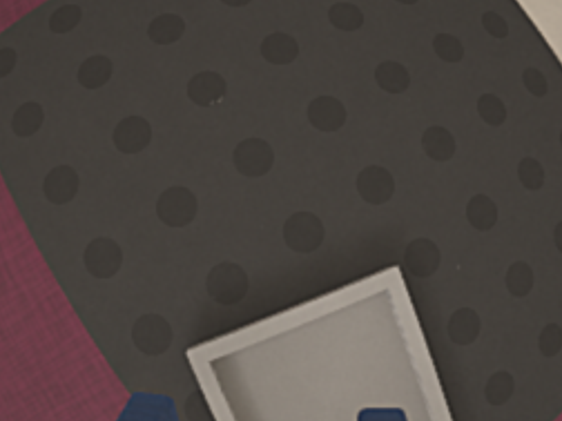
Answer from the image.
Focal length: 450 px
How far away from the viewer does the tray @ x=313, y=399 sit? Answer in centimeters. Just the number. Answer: 18.1
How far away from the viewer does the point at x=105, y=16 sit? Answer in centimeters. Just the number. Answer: 20.2
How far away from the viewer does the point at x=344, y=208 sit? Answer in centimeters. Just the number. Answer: 19.8
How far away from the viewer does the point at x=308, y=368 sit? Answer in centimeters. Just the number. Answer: 18.3
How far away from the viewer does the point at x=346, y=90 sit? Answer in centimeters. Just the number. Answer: 20.6
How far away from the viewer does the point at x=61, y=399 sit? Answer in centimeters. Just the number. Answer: 17.4
